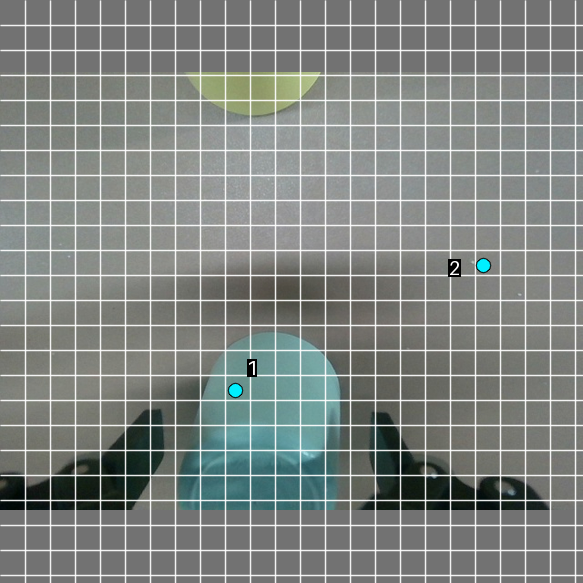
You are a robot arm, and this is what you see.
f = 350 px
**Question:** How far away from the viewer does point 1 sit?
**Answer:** 13.8 cm

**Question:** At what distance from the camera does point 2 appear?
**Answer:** 18.7 cm

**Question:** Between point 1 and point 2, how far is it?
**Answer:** 14.3 cm

